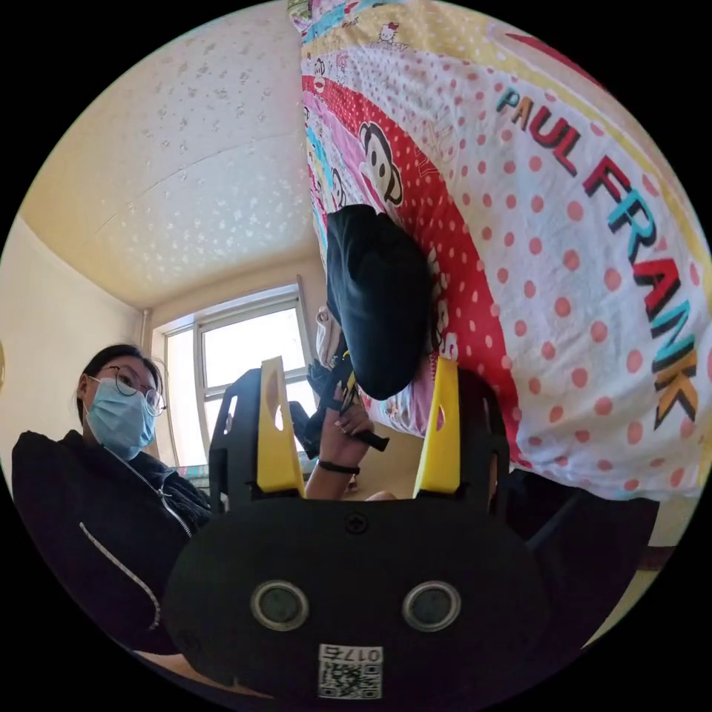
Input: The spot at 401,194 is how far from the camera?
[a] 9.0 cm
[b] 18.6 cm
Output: [b] 18.6 cm
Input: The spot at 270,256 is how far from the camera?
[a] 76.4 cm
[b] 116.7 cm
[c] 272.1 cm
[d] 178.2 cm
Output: [d] 178.2 cm
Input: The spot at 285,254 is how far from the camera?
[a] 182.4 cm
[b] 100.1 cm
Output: [a] 182.4 cm
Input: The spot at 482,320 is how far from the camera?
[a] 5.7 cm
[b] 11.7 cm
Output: [b] 11.7 cm
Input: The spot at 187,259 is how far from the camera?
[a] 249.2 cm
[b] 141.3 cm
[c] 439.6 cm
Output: [b] 141.3 cm
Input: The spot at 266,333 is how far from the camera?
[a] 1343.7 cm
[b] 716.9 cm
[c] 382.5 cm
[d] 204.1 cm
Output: [d] 204.1 cm
